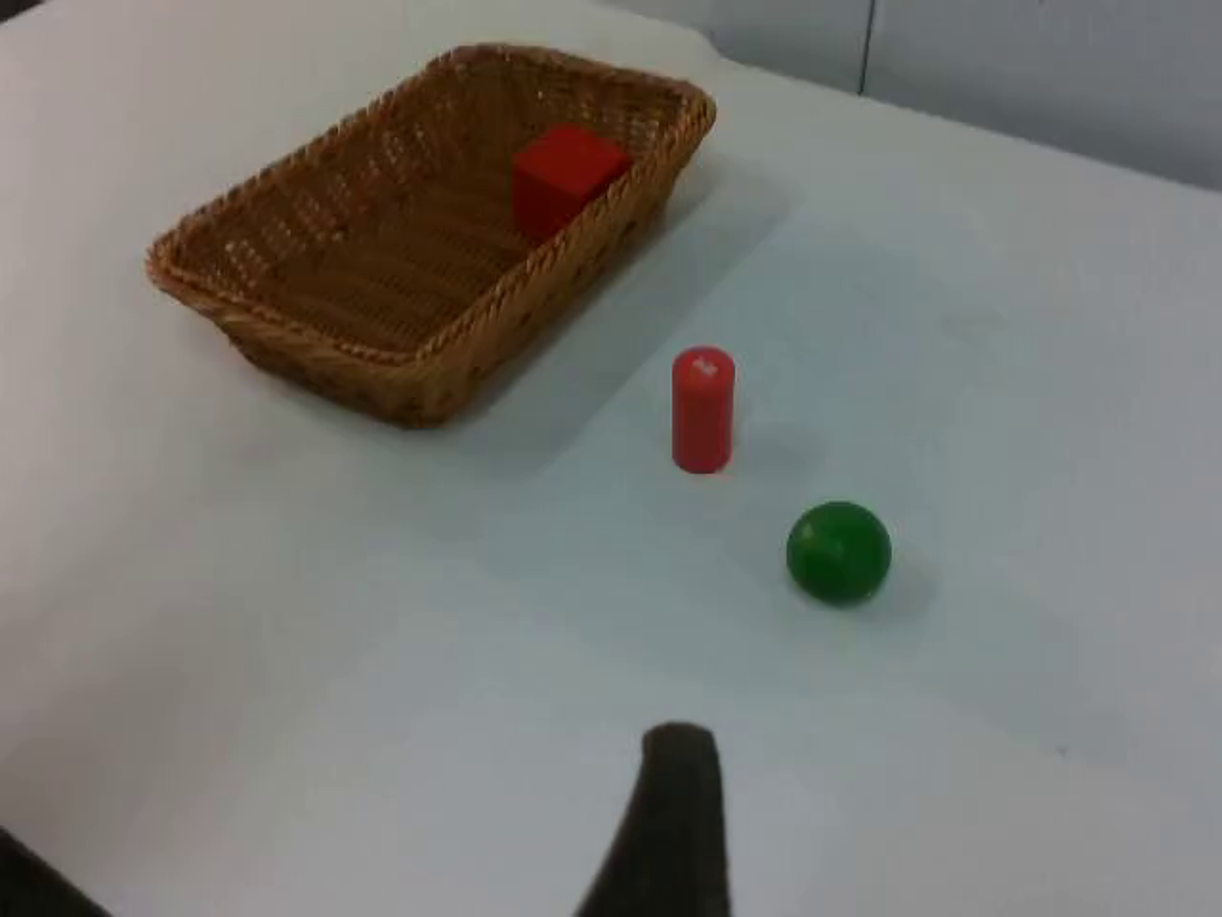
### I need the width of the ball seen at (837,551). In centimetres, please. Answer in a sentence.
Side to side, the width of the ball seen at (837,551) is about 4.3 centimeters.

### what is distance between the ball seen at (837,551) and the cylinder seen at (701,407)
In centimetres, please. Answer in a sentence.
The vector from the ball seen at (837,551) to the cylinder seen at (701,407) has a length of 9.4 centimeters.

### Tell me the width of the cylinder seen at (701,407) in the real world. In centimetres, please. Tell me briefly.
Measured across, the cylinder seen at (701,407) comes to 2.8 centimeters.

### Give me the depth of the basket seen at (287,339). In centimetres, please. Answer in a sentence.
The distance between the camera and the basket seen at (287,339) comes out to 54.7 centimeters.

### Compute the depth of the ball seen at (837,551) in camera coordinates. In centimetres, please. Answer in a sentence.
Looking through the camera, the ball seen at (837,551) is about 48.3 centimeters away.

